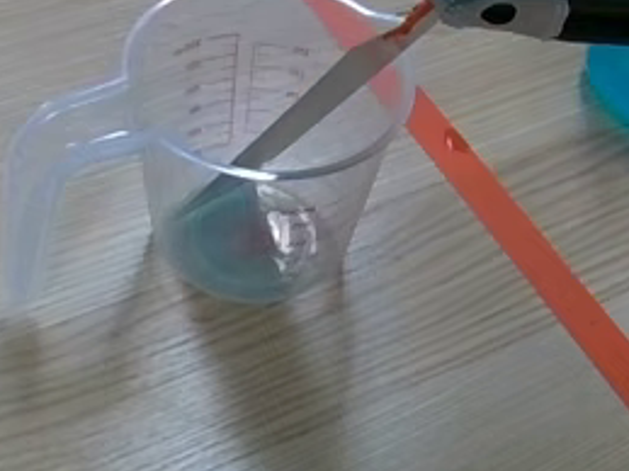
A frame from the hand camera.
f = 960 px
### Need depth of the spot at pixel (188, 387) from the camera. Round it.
13 inches

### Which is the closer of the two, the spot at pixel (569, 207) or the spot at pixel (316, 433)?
the spot at pixel (316, 433)

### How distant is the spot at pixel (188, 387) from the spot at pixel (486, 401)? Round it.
4 inches

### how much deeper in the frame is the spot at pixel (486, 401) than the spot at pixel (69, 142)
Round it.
2 inches

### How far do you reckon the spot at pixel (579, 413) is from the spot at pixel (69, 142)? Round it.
8 inches

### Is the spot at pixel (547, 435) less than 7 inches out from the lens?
no

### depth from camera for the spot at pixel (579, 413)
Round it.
14 inches

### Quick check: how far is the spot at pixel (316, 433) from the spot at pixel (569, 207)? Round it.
6 inches

